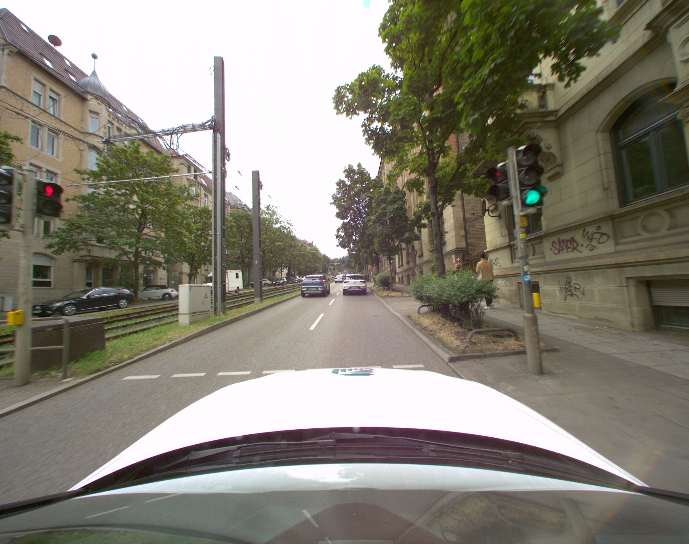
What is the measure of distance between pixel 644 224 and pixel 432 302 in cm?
406

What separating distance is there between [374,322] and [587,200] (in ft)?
19.6

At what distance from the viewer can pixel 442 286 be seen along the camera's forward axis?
17.7 feet

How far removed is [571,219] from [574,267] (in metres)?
1.16

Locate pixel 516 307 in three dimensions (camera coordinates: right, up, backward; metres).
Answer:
(5.35, -1.16, -8.24)

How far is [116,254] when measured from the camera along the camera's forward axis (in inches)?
960

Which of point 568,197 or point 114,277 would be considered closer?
point 568,197

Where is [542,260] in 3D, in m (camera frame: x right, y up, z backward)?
(5.39, 0.27, -7.21)

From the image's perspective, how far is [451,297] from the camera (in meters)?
4.93

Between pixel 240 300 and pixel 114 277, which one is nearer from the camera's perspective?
pixel 240 300

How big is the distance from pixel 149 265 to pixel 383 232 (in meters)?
23.8

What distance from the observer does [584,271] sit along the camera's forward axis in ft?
19.2

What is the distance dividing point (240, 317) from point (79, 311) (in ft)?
41.3

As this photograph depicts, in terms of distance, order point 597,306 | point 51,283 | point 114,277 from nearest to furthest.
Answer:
point 597,306 → point 51,283 → point 114,277

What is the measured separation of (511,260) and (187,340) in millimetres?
9815

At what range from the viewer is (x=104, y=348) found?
15.7 ft

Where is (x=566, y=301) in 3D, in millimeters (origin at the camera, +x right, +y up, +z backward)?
(5420, -767, -6432)

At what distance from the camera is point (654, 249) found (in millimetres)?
4446

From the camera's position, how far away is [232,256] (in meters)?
42.4

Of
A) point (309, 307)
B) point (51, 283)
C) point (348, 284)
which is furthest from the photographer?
point (51, 283)

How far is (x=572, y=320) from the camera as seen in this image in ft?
19.9

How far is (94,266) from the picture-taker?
76.6ft

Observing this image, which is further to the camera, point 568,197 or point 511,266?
point 511,266
